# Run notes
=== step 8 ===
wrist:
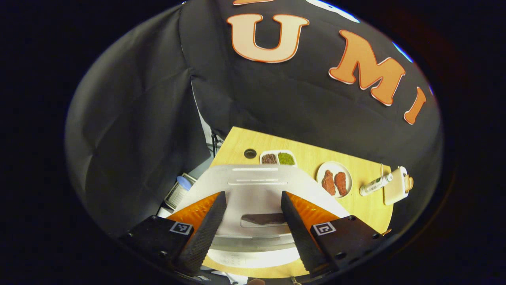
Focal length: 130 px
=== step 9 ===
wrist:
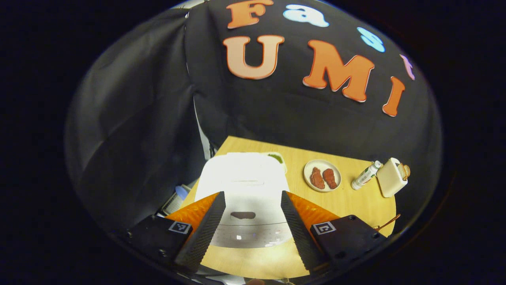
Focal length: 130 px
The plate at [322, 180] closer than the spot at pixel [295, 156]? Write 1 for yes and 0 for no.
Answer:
1
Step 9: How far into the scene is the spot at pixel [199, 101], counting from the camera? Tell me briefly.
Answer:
78.3 cm or so.
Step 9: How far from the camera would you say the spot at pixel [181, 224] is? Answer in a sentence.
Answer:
I'd say 6.5 cm.
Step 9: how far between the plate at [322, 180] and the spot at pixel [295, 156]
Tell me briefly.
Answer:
Approximately 21.4 cm.
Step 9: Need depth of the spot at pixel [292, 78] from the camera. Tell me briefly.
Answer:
Looks like 50.6 cm.
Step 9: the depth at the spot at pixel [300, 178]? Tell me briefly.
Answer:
51.8 cm.
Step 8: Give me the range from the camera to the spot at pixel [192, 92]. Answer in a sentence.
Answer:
The spot at pixel [192, 92] sits about 65.4 cm away.
